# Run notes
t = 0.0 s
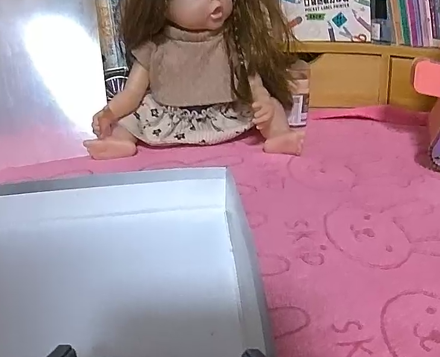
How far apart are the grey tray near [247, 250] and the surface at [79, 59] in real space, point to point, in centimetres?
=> My estimate is 33.7 centimeters.
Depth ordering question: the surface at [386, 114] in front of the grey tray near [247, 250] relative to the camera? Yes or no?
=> no
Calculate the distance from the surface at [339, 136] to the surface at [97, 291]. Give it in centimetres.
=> Looks like 32.9 centimeters.
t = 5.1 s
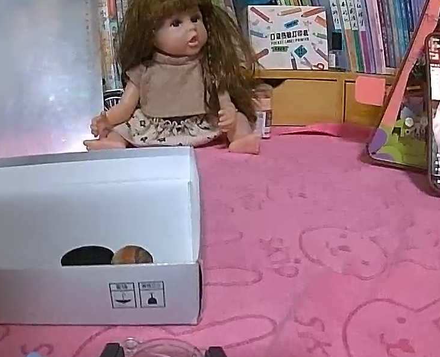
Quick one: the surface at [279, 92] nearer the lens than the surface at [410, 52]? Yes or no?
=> no
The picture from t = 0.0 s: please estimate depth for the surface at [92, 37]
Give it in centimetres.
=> Around 47.2 centimeters.
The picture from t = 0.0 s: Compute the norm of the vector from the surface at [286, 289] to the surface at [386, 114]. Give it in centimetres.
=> It's about 36.1 centimeters.
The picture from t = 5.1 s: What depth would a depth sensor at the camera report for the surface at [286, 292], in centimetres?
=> It's roughly 24.8 centimeters from the lens.
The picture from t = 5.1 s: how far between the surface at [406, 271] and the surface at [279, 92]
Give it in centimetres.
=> I get 42.1 centimeters.
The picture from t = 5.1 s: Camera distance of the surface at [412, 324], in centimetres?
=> I'd say 21.6 centimeters.
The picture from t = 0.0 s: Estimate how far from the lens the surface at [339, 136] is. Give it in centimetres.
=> Approximately 48.0 centimeters.
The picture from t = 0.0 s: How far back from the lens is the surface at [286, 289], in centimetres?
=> I'd estimate 25.2 centimeters.
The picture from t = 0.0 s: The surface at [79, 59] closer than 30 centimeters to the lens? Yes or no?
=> no
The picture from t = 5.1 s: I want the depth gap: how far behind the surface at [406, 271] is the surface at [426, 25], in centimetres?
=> The surface at [426, 25] is farther by 16.3 centimeters.
